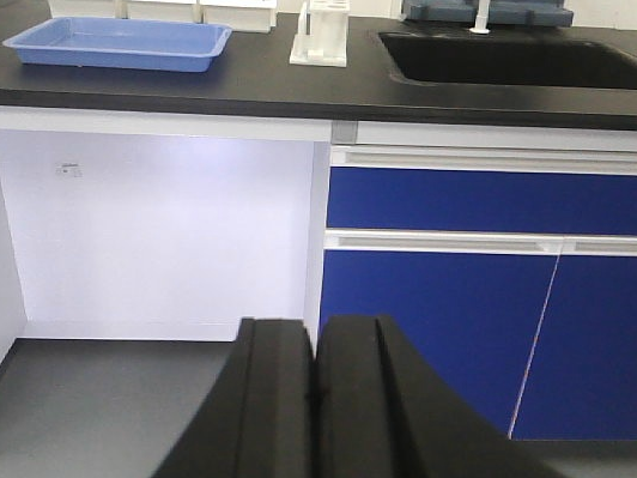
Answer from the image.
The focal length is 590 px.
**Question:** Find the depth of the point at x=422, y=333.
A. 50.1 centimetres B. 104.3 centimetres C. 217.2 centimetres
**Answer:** B

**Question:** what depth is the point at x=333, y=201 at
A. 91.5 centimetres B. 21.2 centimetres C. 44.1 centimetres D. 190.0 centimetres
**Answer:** A

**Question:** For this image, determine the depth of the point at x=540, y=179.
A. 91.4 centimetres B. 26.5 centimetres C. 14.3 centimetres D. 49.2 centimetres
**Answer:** A

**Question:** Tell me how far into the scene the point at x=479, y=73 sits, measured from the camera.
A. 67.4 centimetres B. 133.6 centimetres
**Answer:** B

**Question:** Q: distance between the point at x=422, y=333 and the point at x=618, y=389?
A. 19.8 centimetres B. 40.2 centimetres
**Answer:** B

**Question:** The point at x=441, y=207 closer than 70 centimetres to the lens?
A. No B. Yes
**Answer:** A

